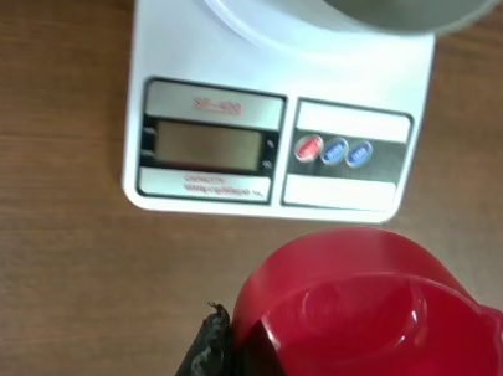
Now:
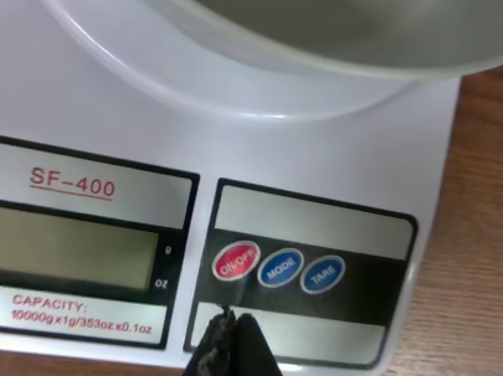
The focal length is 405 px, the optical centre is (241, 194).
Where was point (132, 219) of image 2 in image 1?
[250, 125]
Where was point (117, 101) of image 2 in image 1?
[240, 53]
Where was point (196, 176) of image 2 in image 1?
[285, 96]
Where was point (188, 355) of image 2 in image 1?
[283, 208]
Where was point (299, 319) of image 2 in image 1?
[345, 181]
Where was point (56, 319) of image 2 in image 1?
[208, 188]
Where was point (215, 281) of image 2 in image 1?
[297, 160]
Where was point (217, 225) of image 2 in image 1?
[298, 126]
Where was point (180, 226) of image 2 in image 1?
[277, 128]
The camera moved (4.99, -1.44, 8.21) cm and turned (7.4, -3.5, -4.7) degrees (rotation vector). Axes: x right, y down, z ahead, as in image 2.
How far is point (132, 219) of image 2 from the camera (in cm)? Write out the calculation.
Same point in image 1: (250, 125)
Lens distortion: small
With the camera's turn undone = (250, 125) rotated by (-7.4, 3.5, 4.7) degrees = (278, 180)
Parallax in x = 278 - 132 = 146 px
Pixels from centre = 278 - 241 = 37 px
Depth = (focal length * move right - pixels from centre * move ahead) / parallax = (405 * 4.99 - 37 * 8.21) / 146 = (2020.95 - 303.77) / 146 = 1717.18 / 146 = 11.8 cm
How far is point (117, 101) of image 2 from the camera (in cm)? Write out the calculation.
Same point in image 1: (240, 53)
Lens distortion: small
With the camera's turn undone = (240, 53) rotated by (-7.4, 3.5, 4.7) degrees = (273, 110)
Parallax in x = 273 - 117 = 156 px
Pixels from centre = 273 - 241 = 32 px
Depth = (focal length * move right - pixels from centre * move ahead) / parallax = (405 * 4.99 - 32 * 8.21) / 156 = (2020.95 - 262.72) / 156 = 1758.23 / 156 = 11.3 cm
